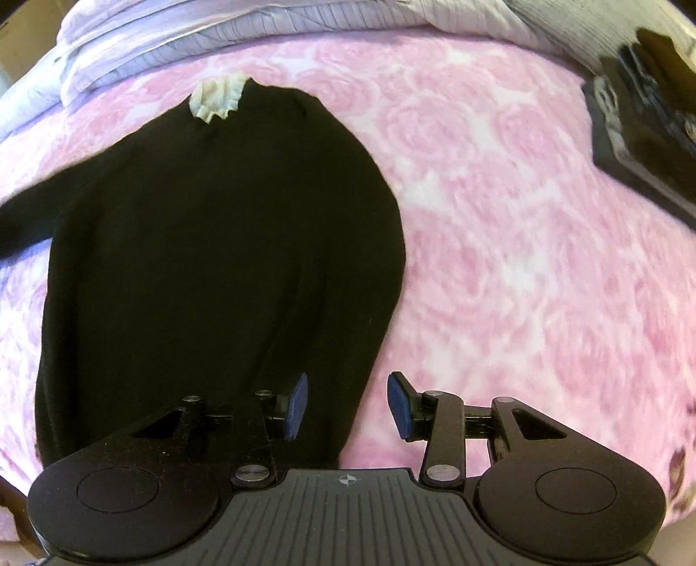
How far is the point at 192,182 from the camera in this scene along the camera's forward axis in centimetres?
34.7

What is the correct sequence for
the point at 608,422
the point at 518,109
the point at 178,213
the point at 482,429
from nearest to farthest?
the point at 482,429 → the point at 608,422 → the point at 178,213 → the point at 518,109

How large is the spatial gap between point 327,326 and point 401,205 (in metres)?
0.163

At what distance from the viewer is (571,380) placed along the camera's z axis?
259 mm

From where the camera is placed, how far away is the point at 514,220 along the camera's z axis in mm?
333

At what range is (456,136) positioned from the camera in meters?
0.388

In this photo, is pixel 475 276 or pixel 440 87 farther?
pixel 440 87

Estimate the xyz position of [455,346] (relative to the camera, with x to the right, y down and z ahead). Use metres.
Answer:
(0.096, 0.047, 0.281)

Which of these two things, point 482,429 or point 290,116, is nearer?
point 482,429

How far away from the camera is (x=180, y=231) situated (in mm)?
321

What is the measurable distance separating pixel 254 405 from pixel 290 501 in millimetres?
42

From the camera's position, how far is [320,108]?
389mm

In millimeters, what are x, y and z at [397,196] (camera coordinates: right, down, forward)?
(53, -112, 351)

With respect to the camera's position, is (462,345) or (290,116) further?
(290,116)

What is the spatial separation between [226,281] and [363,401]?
17.2 centimetres

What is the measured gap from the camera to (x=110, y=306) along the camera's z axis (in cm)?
28.5

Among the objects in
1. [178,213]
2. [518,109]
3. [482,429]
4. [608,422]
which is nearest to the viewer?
[482,429]

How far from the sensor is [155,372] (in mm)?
263

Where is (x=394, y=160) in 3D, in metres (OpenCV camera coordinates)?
(0.055, -0.168, 0.374)

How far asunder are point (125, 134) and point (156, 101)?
0.093m

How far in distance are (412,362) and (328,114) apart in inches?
13.05

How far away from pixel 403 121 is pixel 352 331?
0.312 m

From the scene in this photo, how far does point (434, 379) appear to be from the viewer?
27.0 cm
